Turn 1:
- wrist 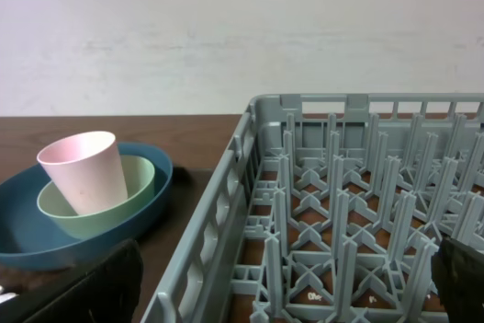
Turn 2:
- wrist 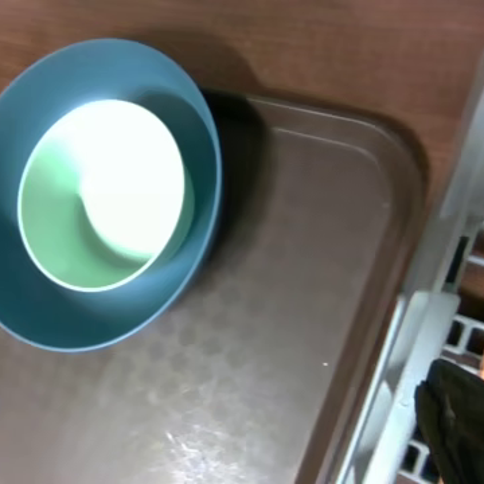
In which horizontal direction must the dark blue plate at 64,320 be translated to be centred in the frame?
Right.
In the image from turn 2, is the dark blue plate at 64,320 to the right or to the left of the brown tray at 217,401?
Left.
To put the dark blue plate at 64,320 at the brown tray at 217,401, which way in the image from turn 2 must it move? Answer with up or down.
Down.
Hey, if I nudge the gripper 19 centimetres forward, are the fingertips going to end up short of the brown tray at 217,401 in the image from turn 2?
No.
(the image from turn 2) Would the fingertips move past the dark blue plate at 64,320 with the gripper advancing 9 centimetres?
No.
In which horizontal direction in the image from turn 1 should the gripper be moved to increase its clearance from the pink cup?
Right.
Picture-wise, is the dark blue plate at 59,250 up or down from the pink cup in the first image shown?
Down.
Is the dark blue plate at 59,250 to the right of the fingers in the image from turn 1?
No.
